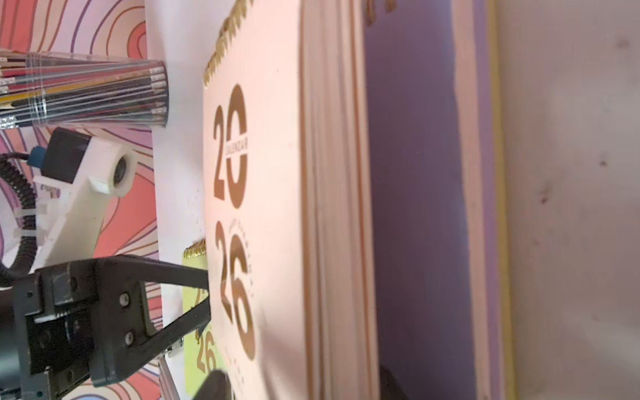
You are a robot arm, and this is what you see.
the surface at (27, 49) rearward offset from the surface at (536, 119) (centimetres):
44
camera depth of the surface at (464, 388) (centimetres):
9
farther object (the surface at (639, 124) | the surface at (158, 274)):
surface at (158, 274)
